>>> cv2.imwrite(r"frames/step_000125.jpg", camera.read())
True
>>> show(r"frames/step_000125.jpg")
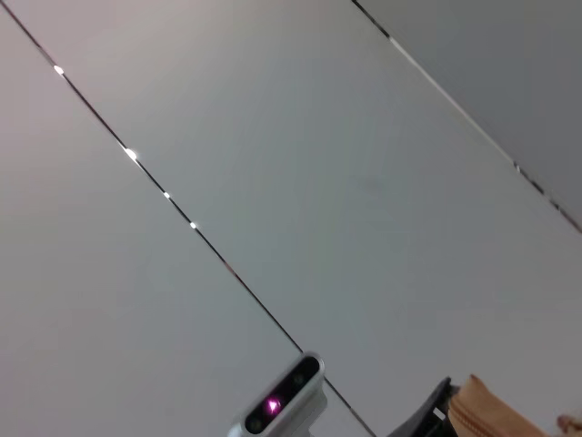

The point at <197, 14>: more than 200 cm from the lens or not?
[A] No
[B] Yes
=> [A] No
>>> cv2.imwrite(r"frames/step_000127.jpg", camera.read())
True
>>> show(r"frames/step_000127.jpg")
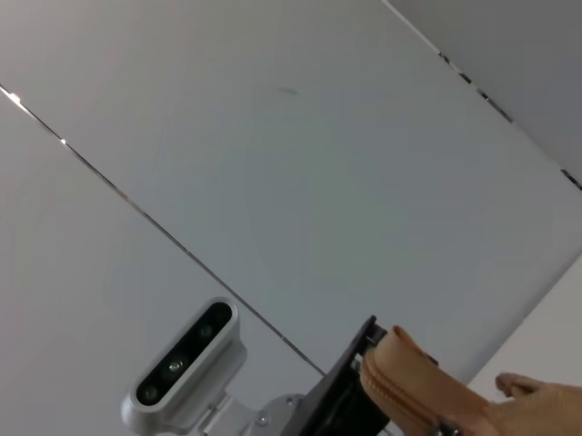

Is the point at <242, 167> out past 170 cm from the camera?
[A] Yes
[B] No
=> [B] No
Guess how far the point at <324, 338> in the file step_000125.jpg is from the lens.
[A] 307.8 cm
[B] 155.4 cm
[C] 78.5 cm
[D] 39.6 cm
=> [C] 78.5 cm
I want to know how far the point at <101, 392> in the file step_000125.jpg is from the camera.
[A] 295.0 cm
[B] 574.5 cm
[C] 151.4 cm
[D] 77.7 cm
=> [D] 77.7 cm
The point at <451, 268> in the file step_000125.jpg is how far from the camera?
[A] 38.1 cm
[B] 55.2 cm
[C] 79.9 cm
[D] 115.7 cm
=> [C] 79.9 cm
